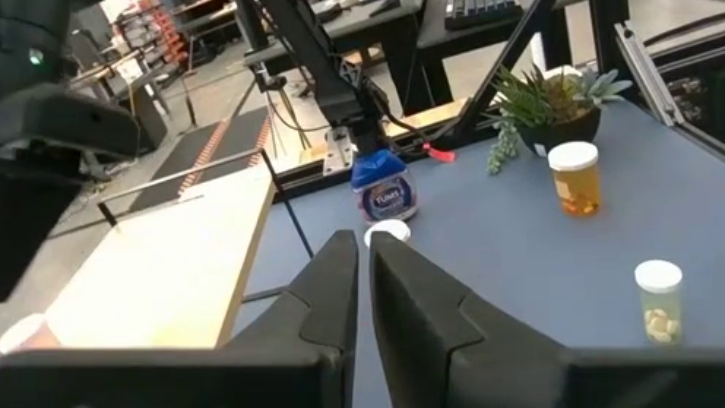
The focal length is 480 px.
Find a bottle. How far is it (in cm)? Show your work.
Pixel: (382, 180)
Endpoints: (356, 195), (410, 179)
Size in the image = √((410 − 356)² + (195 − 179)²) = 56 px
True size ≈ 6.9 cm
Distance = focal length × true size ÷ size in the image = 480 × 6.9 ÷ 56 = 59.1 cm
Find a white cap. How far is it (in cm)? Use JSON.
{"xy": [573, 155], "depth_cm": 47.4}
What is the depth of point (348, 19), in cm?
115.2
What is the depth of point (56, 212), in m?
0.27
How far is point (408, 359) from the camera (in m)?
0.07
